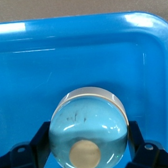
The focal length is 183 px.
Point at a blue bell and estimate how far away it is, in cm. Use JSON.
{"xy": [89, 134], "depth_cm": 11.7}
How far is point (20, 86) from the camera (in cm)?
16.9
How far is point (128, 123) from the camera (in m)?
0.146
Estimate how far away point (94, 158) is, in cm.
11.3
